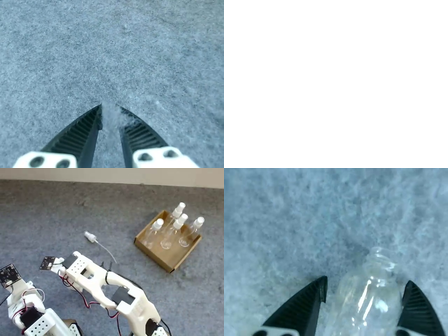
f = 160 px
farthest of the spot at pixel (242, 259) and the spot at pixel (297, 315): spot at pixel (242, 259)
the spot at pixel (420, 268) camera distance (centimetres): 11.3
est. distance the spot at pixel (285, 294) to the spot at pixel (256, 216) (centimetres): 6.3
camera range to the spot at pixel (356, 326) (centimetres): 12.6
3D dist the spot at pixel (242, 259) to the spot at pixel (420, 268) (centimetres): 12.8
